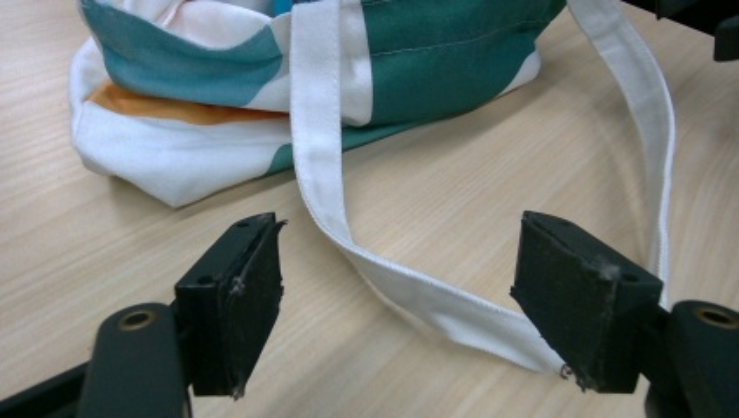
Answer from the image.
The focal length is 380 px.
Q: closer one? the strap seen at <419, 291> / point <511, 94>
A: the strap seen at <419, 291>
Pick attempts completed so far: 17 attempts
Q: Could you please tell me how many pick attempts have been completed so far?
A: 17 attempts
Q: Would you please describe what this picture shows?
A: A multicoloured fabric item with white straps lies on a light wood-grain surface, with the black jaws of a gripper in front of it.
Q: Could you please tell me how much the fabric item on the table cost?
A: I'm afraid the photo doesn't show what it cost.
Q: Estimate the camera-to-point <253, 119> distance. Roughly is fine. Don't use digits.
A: twenty-one centimetres
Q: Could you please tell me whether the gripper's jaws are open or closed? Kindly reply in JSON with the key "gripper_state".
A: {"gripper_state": "open"}
